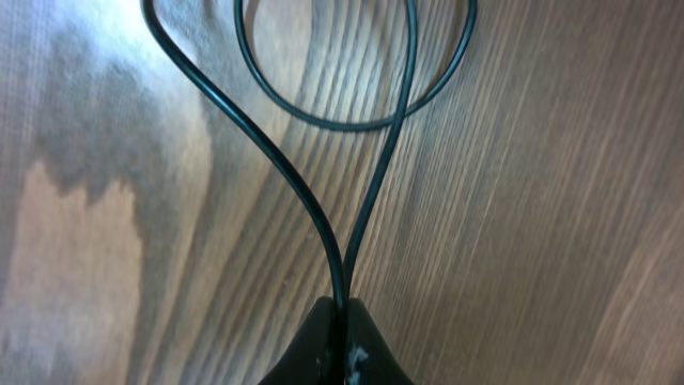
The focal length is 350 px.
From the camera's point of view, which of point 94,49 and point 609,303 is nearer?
point 94,49

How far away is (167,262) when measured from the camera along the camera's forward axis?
0.511 ft

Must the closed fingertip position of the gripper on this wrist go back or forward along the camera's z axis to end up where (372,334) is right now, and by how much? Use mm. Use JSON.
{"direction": "back", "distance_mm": 23}

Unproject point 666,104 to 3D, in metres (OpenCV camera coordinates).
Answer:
(0.149, -0.041, 0.158)

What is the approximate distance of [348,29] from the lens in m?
0.145

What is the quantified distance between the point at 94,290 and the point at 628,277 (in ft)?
0.837

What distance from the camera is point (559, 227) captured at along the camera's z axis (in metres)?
0.164

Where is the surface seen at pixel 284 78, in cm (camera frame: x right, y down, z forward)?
(-2.4, -4.9, 14.7)

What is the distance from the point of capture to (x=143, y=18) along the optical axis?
14.0 centimetres

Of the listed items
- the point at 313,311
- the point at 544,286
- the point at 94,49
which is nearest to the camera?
the point at 313,311

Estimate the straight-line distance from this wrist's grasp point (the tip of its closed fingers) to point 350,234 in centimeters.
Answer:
6.5

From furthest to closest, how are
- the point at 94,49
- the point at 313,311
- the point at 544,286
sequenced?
the point at 544,286
the point at 94,49
the point at 313,311

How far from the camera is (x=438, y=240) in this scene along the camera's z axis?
0.161 meters

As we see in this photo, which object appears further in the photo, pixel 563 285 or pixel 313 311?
pixel 563 285

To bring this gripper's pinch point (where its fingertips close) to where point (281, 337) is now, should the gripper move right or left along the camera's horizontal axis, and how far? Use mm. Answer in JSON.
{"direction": "left", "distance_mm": 28}

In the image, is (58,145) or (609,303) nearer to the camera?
(58,145)

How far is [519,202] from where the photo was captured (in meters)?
0.161

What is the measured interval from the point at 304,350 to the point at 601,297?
17.4 centimetres

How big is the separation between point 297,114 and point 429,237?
81 millimetres

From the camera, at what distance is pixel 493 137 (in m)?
0.156

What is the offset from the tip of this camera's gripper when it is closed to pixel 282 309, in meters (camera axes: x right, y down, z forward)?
(-0.027, 0.020, 0.067)

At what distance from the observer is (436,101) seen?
152 millimetres

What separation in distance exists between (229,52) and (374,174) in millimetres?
80

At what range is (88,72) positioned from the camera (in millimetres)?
142

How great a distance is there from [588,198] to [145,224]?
204 mm

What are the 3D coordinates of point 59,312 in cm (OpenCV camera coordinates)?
(-12.9, 5.4, 15.6)

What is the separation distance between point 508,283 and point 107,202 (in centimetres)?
18.8
